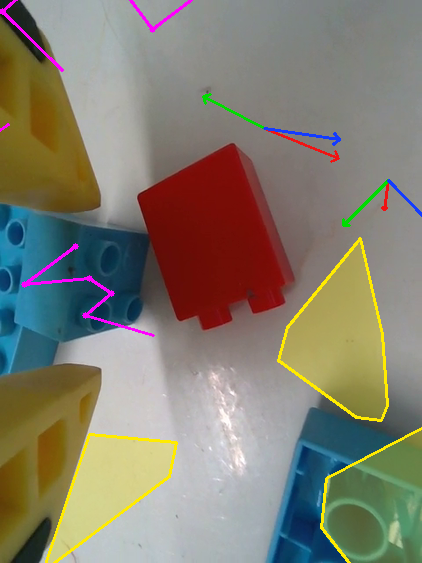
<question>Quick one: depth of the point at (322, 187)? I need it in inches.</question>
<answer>3.7</answer>
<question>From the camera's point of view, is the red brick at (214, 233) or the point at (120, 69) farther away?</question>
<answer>point at (120, 69)</answer>
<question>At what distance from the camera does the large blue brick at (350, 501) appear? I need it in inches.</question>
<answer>2.9</answer>
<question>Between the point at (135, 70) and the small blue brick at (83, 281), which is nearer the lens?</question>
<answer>small blue brick at (83, 281)</answer>
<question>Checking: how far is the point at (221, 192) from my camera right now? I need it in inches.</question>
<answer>3.5</answer>
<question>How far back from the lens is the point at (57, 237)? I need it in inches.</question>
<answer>3.5</answer>
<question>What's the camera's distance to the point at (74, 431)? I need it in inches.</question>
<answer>2.9</answer>
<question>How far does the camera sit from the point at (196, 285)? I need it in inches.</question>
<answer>3.6</answer>
